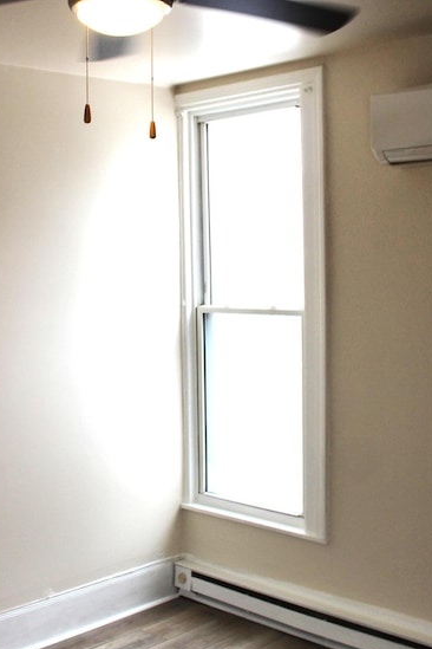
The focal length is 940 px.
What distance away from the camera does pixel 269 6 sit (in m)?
2.46

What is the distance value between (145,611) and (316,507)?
100 cm

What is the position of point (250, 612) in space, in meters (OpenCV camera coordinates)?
(0.15, 1.31, 4.34)

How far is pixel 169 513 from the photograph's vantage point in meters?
4.66

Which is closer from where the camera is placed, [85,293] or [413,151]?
[413,151]

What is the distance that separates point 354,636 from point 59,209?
218 cm

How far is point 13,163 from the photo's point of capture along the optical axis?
3.89 metres

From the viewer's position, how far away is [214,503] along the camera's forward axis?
4.63m

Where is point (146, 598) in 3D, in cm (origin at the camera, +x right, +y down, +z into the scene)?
(-33, 131, 453)

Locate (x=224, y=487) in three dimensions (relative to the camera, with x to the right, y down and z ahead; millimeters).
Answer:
(41, 799, 4658)

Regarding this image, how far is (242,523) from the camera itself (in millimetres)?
4449

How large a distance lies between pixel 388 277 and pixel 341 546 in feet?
3.85

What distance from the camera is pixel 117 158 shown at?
4328 mm

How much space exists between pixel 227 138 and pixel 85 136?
73cm

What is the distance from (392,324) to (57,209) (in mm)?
1517

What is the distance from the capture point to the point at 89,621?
4.26m

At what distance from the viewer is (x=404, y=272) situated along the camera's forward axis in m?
3.78

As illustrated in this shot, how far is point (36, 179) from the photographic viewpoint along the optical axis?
3988 mm

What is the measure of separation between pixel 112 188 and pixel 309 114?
97 centimetres

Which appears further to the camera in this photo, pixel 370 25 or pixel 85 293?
pixel 85 293
